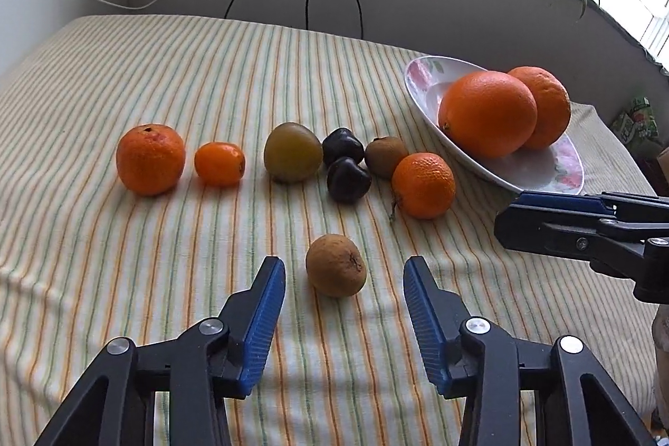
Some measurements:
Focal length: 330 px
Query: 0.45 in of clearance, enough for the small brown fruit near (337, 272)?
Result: nope
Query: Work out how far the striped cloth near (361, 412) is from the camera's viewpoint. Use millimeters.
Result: 107 mm
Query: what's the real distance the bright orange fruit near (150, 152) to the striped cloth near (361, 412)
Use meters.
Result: 0.150 m
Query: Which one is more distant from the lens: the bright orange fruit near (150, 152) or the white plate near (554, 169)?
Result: the white plate
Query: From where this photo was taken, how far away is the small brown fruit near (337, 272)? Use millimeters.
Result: 129 mm
